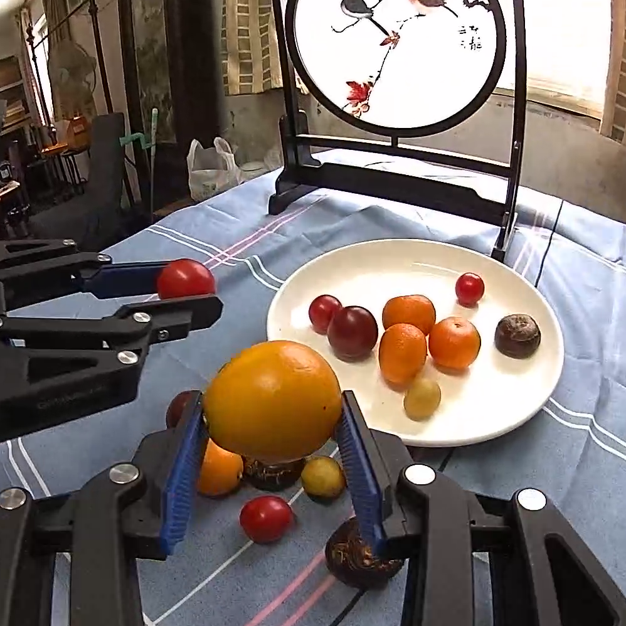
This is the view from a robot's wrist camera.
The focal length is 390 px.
Does the large orange fruit at <272, 404> measure wider than 1.8 cm across?
=> yep
Camera distance of the white plate at <498, 392>? Use a full sentence.
=> The camera sees the white plate at <498, 392> at a depth of 25.3 cm.
Quick one: depth of the dark wrinkled fruit at <352, 562>? Use a full sentence.
=> The estimated depth of the dark wrinkled fruit at <352, 562> from the camera is 16.5 cm.
